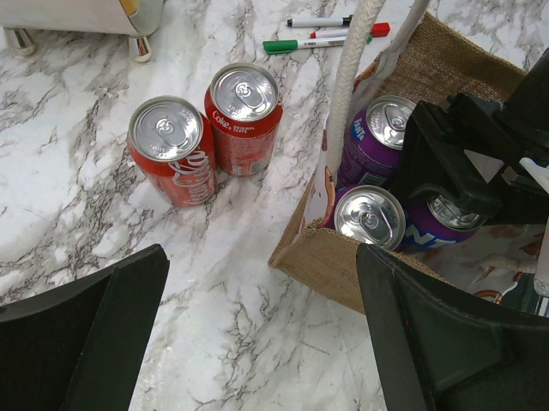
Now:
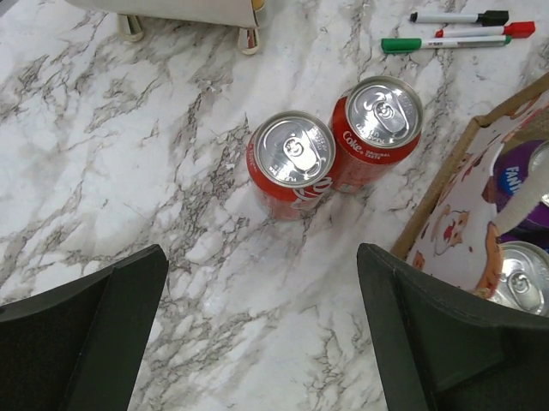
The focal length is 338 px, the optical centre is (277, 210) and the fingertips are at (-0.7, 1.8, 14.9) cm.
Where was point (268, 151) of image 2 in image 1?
[144, 133]
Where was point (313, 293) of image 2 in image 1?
[220, 271]
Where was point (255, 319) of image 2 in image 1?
[166, 303]
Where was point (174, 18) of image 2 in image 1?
[62, 29]
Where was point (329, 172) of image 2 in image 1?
[200, 146]
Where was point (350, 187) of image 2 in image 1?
[240, 169]
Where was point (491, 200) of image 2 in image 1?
[325, 148]
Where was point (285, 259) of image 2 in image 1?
[190, 243]
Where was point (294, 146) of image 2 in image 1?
[165, 126]
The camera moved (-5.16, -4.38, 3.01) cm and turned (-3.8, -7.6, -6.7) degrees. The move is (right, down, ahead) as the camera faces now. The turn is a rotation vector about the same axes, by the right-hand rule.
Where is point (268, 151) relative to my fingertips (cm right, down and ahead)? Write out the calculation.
In image 1: (144, 133)
Lens distortion: small
Corrected for the turn = (144, 133) rotated by (3.8, 7.6, 6.7) degrees = (202, 100)
Shift in x = 202 - 268 = -66 px
Pixels from centre = 202 - 277 = -75 px
Depth = (focal length × move right - pixels from centre × move ahead) / shift = (338 × (-5.16) - (-75) × 3.01) / (-66) = (-1744.08 - (-225.75)) / (-66) = -1518.33 / (-66) = 23.0 cm
Right of the camera = (x - centre x) × depth / focal length = (268 - 277) × 23.0 / 338 = -0.6 cm
Down from the camera = (y - centre y) × depth / focal length = (151 - 210) × 23.0 / 338 = -4.0 cm
Offset = (right, down, depth) - fingertips = (-0.6, -4.0, 23.0) - (-0.7, 1.8, 14.9) = (0.1, -5.8, 8.1) cm
Is that point where the fingertips would close? no
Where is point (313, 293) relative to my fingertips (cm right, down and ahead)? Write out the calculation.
In image 1: (220, 271)
Lens distortion: small
Corrected for the turn = (220, 271) rotated by (3.8, 7.6, 6.7) degrees = (260, 243)
Shift in x = 260 - 313 = -53 px
Pixels from centre = 260 - 277 = -17 px
Depth = (focal length × move right - pixels from centre × move ahead) / shift = (338 × (-5.16) - (-17) × 3.01) / (-53) = (-1744.08 - (-51.17)) / (-53) = -1692.91 / (-53) = 31.9 cm
Right of the camera = (x - centre x) × depth / focal length = (313 - 277) × 31.9 / 338 = 3.4 cm
Down from the camera = (y - centre y) × depth / focal length = (293 - 210) × 31.9 / 338 = 7.8 cm
Offset = (right, down, depth) - fingertips = (3.4, 7.8, 31.9) - (-0.7, 1.8, 14.9) = (4.1, 6.0, 17.0) cm
Is that point where the fingertips would close? no
